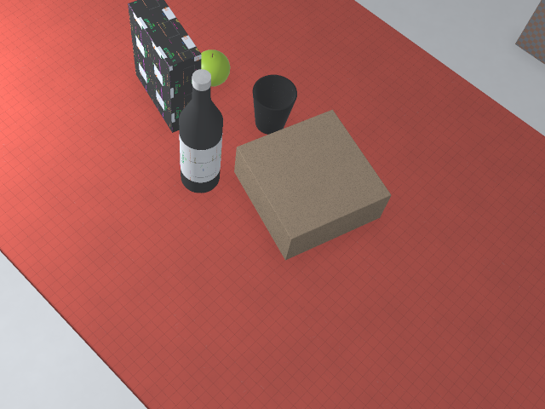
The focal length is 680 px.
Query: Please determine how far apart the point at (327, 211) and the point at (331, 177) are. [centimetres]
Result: 7 centimetres
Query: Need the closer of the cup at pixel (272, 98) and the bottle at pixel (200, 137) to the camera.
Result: the bottle
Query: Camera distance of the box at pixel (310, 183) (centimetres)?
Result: 124 centimetres
